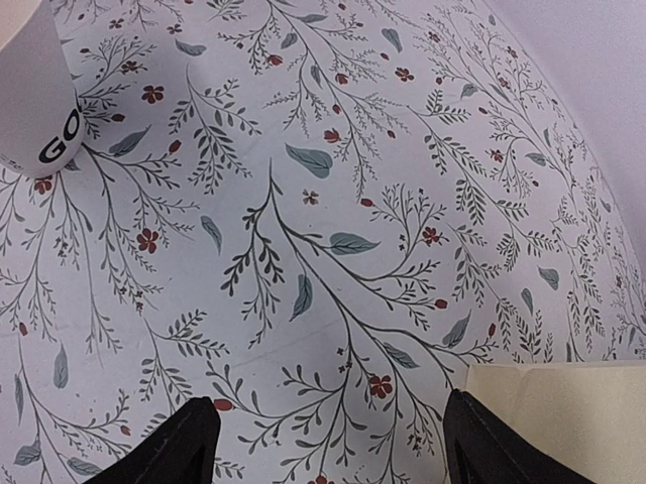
depth to pixel (x=389, y=328) - 21 centimetres
foreground pick, pixel (x=394, y=129) vs pixel (x=350, y=401) - pixel (x=350, y=401)
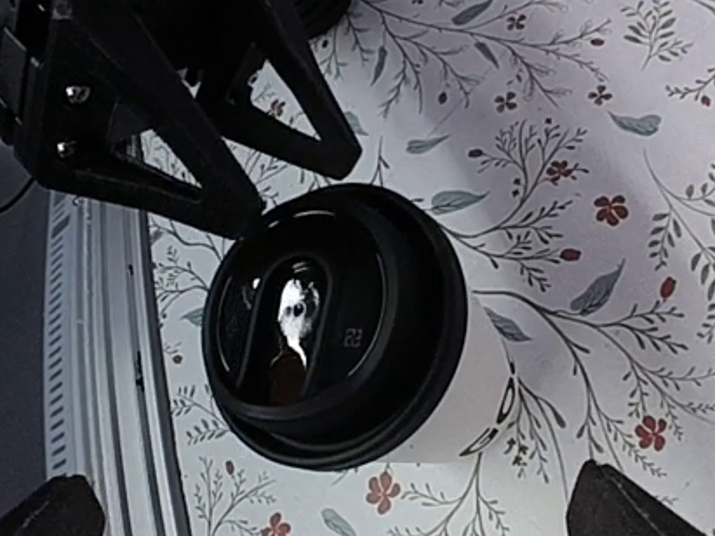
depth to pixel (x=343, y=381) - 15 centimetres
foreground pick, pixel (x=101, y=444) vs pixel (x=547, y=498) - pixel (x=547, y=498)
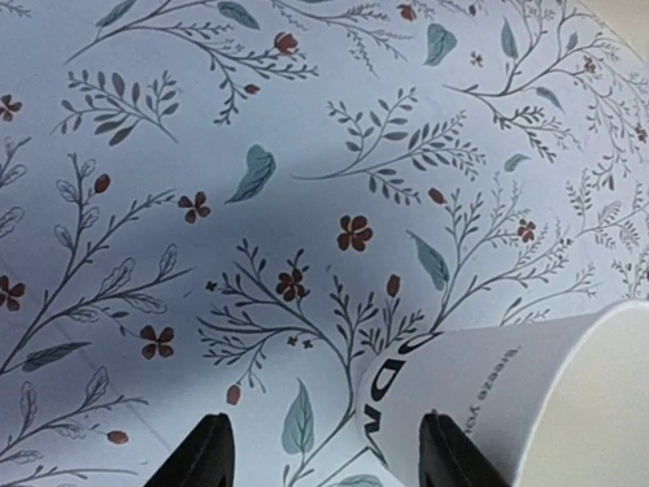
depth to pixel (x=174, y=230) - 17 centimetres
foreground pick, pixel (x=96, y=387) vs pixel (x=461, y=225) - pixel (x=96, y=387)
